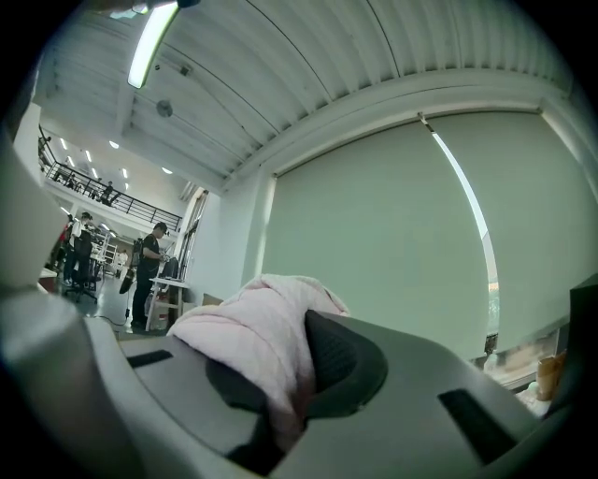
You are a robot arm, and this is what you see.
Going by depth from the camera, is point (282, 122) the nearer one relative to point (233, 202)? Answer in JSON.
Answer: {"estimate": true}
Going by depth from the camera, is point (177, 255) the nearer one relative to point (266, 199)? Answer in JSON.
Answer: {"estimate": false}
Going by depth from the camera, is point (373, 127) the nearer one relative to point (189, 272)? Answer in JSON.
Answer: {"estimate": true}
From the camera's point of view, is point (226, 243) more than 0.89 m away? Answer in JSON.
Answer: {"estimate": true}
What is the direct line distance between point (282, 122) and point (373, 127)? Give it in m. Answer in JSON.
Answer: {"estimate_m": 1.02}
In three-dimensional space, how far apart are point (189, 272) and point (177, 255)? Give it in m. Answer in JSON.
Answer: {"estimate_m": 3.61}
